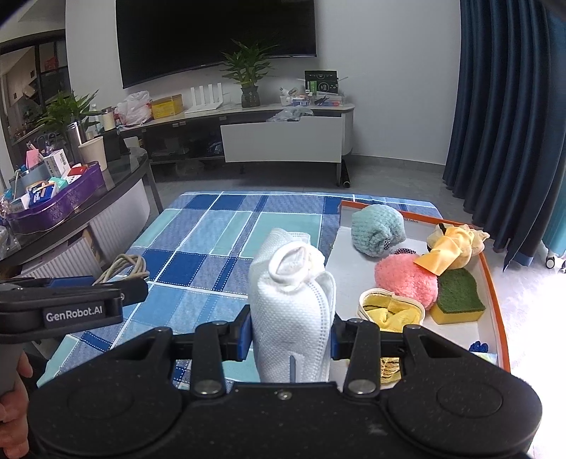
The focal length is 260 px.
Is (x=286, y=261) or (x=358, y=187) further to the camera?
(x=358, y=187)

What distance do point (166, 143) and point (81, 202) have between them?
3.866 feet

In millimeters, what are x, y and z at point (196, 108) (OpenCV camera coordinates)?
(-557, -884, 1444)

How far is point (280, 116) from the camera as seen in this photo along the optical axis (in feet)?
3.869

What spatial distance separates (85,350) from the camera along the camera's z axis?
0.251 m

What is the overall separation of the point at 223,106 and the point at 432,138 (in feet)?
4.474

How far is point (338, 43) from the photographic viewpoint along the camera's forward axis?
1186 mm

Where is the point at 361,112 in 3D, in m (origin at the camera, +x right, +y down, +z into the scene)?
(0.483, -0.853, 1.456)

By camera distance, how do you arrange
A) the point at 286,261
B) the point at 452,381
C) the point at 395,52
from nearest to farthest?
1. the point at 452,381
2. the point at 286,261
3. the point at 395,52

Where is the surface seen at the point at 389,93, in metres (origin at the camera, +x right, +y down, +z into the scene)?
(0.644, -0.954, 1.328)

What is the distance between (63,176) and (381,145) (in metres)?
1.712

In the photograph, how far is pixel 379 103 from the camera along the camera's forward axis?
1.391 metres

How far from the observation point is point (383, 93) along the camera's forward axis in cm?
133.9

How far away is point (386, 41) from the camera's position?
1.111 meters

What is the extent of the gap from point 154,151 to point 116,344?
1.589m

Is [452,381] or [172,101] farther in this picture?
[172,101]

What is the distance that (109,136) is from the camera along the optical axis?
68.2 cm

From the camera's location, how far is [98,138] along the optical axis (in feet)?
2.073

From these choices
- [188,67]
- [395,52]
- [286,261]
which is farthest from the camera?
[188,67]

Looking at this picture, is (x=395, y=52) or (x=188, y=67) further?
(x=188, y=67)

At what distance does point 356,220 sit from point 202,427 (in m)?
0.356

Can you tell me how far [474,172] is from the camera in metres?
1.076

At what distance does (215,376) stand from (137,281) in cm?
14.6
